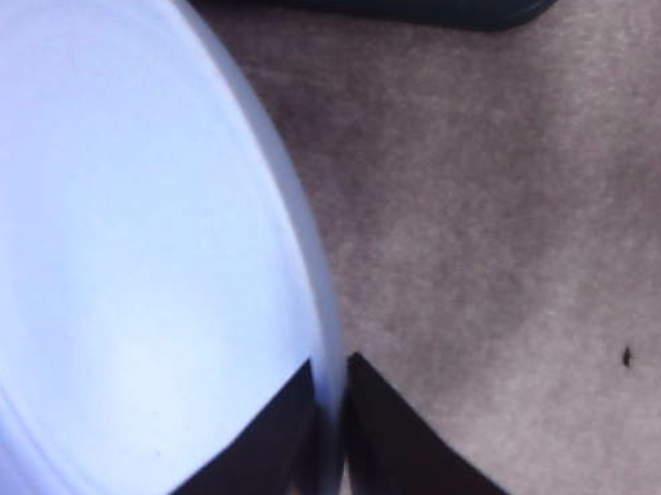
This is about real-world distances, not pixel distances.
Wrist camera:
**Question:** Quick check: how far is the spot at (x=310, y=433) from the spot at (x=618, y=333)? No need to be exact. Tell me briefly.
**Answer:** ~121 mm

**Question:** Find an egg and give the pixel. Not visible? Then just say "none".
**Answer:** none

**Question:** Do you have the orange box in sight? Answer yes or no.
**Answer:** no

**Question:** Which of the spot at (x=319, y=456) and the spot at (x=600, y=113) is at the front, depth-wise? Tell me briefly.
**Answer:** Should be the spot at (x=319, y=456).

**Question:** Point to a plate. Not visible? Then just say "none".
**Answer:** (x=95, y=243)

